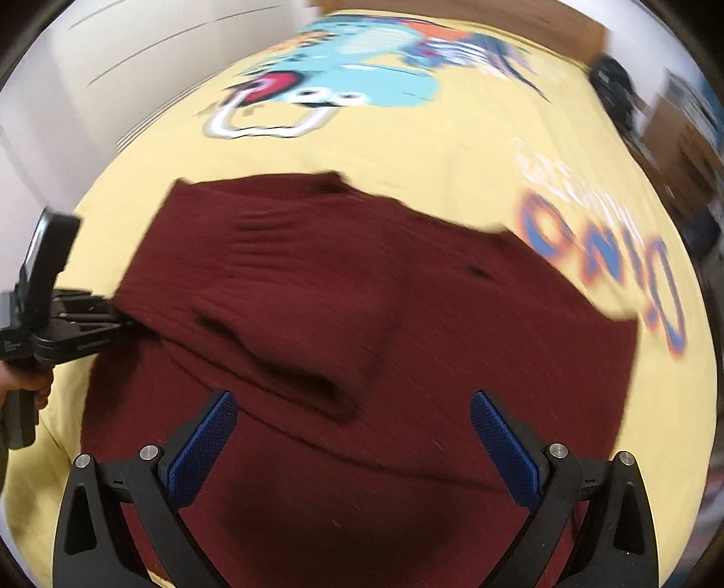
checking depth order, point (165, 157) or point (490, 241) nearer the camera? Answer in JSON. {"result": "point (490, 241)"}
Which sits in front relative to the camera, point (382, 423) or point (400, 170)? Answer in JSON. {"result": "point (382, 423)"}
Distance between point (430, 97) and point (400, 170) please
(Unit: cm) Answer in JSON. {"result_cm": 27.7}
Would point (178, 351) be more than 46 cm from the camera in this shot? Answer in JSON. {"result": false}
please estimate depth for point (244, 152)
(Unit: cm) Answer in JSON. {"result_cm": 32.5}
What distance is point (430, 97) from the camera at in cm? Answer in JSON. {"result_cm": 42.0}
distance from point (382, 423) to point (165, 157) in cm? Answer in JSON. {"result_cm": 51.2}
